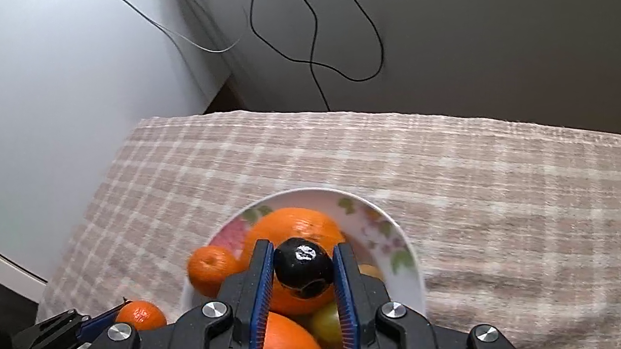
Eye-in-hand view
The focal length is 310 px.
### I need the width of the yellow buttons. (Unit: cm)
No yellow buttons visible

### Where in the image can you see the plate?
x=404, y=257

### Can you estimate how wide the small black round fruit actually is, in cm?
2.5

